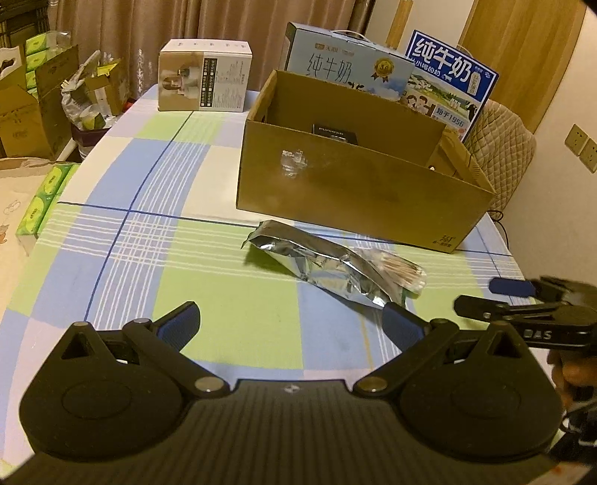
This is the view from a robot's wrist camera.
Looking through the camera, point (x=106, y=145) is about 38 centimetres away.
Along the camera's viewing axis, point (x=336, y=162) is 29 centimetres out.
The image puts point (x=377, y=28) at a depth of 95 centimetres.
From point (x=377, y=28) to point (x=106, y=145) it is 120 centimetres.
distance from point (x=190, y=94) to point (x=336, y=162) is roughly 37 centimetres
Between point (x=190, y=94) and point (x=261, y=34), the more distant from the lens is point (x=261, y=34).
